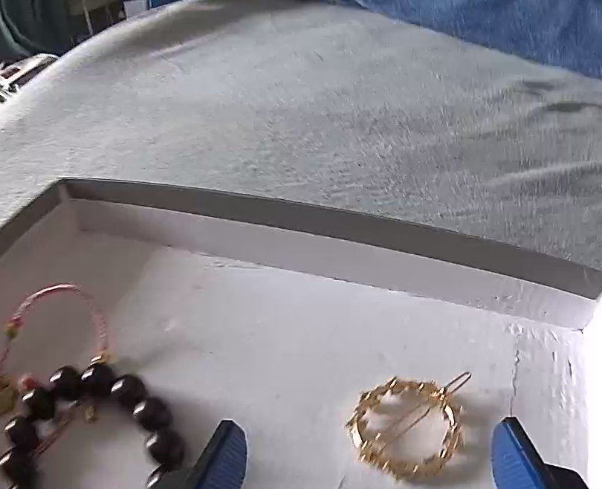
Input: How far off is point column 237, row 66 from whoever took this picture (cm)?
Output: 49.1cm
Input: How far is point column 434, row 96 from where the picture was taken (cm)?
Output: 40.4cm
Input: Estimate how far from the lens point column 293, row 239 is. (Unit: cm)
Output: 20.7cm
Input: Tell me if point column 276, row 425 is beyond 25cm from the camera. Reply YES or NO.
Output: NO
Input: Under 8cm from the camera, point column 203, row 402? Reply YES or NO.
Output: NO
